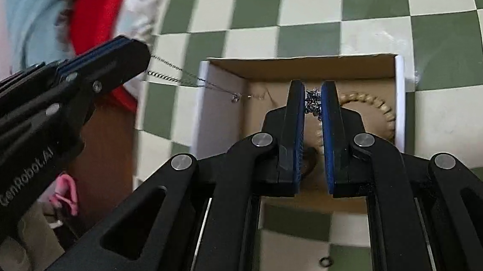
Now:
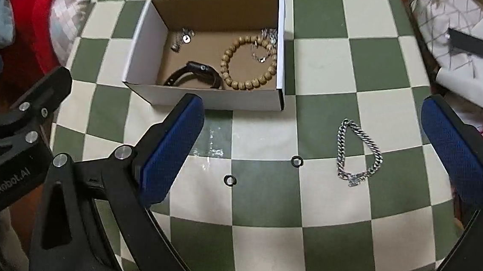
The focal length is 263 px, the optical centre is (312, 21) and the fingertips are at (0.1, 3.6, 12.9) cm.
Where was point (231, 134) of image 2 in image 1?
[331, 218]
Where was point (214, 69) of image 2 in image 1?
[315, 148]
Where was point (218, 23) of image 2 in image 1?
[310, 76]
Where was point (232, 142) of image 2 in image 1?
[331, 227]
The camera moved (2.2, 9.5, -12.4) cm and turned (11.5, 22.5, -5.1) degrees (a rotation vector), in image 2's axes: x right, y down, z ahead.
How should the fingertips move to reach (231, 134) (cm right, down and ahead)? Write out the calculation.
Same point in image 1: (331, 218)
Lens distortion: too large to triangulate
Estimated depth ≈ 27.5 cm
Right of the camera ≈ -9.4 cm
Down from the camera ≈ 13.2 cm
From the fingertips = (right, down, depth) - fingertips = (-9.4, 13.2, 27.5) - (0.1, 3.6, 12.9) = (-9.5, 9.6, 14.6) cm
If I closed now, would that point be between the fingertips? no
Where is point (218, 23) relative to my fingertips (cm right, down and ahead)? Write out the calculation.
Same point in image 1: (310, 76)
Lens distortion: small
Corrected for the turn = (310, 76) rotated by (-11.5, -22.5, 5.1) degrees = (188, 138)
Shift in y = 138 - 23 = 115 px
Pixels from centre = 138 - 21 = 117 px
Depth = (focal length × move down - pixels from centre × move ahead) / shift = (263 × 9.5 - 117 × (-12.4)) / 115 = (2498.5 - (-1450.8)) / 115 = 3949.3 / 115 = 34.3 cm
Right of the camera ≈ -12.8 cm
Down from the camera ≈ 0.3 cm
From the fingertips = (right, down, depth) - fingertips = (-12.8, 0.3, 34.3) - (0.1, 3.6, 12.9) = (-12.9, -3.3, 21.4) cm
If I closed now, would that point be between the fingertips? no
